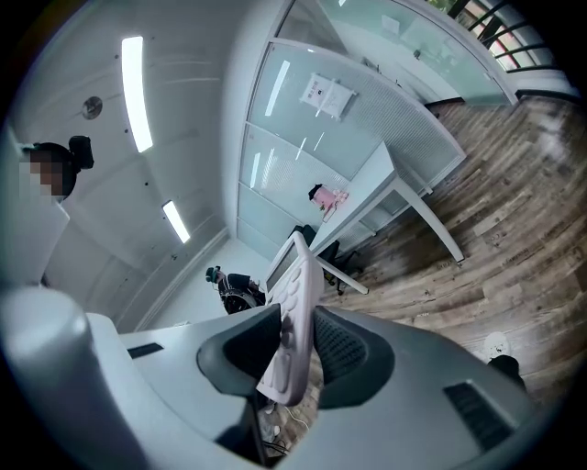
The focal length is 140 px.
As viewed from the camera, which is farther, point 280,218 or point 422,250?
point 280,218

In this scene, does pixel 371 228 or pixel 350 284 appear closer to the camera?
pixel 350 284

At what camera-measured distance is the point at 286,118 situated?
1388 mm

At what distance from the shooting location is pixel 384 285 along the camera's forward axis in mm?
1147

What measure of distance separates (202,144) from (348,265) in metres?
3.59

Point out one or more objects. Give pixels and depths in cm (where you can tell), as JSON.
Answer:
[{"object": "table", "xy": [372, 188], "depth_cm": 63.7}, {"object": "calculator", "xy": [301, 274]}]

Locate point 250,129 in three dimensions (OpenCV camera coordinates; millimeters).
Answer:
(-664, -1567, 1667)

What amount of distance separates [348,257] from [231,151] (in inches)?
102.39

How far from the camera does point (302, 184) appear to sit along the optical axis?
194.4 cm

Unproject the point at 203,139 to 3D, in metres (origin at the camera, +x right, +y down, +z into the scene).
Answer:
(-1.839, -1.941, 2.085)

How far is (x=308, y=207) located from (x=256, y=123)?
1.46 metres

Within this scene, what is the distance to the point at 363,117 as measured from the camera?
3.460 feet

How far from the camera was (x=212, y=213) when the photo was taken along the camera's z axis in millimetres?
3717

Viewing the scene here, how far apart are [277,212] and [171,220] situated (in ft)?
6.51

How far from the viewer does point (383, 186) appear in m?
0.58

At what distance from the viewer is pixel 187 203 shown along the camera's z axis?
2.96 meters

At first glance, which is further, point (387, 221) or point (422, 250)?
point (387, 221)

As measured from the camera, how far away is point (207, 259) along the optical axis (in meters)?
3.71
